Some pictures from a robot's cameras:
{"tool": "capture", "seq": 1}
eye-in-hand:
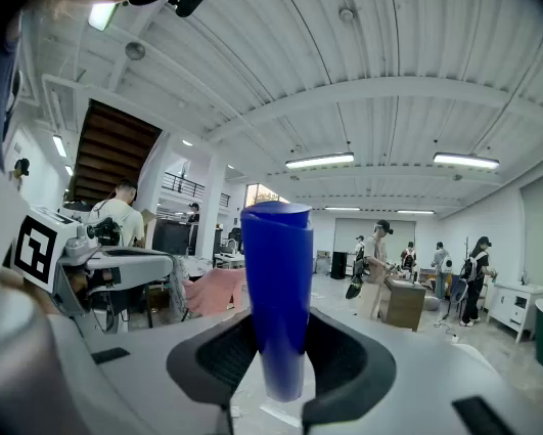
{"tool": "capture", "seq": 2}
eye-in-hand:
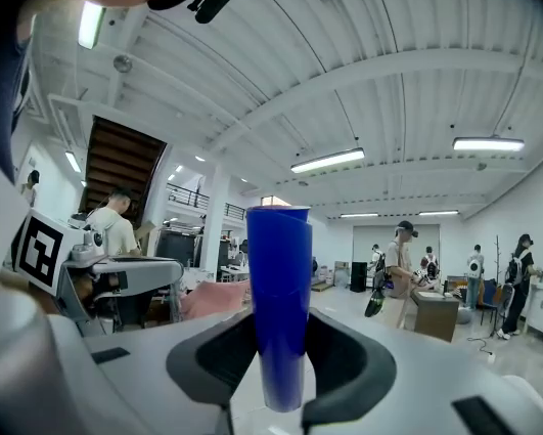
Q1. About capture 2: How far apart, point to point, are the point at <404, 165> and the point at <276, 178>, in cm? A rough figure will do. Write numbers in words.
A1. two hundred sixty-seven centimetres

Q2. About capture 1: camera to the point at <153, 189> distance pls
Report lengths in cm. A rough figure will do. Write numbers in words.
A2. two hundred four centimetres

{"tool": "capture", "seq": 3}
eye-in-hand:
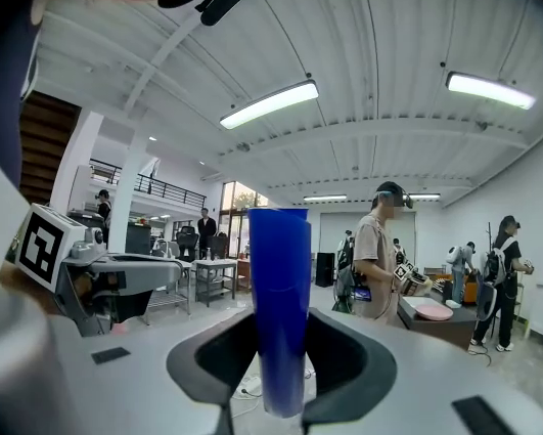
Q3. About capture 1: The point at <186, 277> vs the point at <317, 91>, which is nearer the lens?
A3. the point at <317, 91>

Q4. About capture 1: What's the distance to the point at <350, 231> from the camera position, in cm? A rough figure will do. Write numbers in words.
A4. five hundred ten centimetres

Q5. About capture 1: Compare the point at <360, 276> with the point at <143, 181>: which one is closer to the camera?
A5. the point at <360, 276>

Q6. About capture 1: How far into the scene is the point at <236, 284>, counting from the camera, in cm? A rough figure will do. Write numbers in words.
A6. one hundred fifty-five centimetres

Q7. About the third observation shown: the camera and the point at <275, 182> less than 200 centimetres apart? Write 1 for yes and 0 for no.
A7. 0

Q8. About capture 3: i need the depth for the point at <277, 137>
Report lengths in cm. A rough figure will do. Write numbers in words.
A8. two hundred thirty-eight centimetres

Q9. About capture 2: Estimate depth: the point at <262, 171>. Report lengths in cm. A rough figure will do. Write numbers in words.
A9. three hundred forty-two centimetres

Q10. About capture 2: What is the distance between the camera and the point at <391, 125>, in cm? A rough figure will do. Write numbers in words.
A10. one hundred fifty-seven centimetres

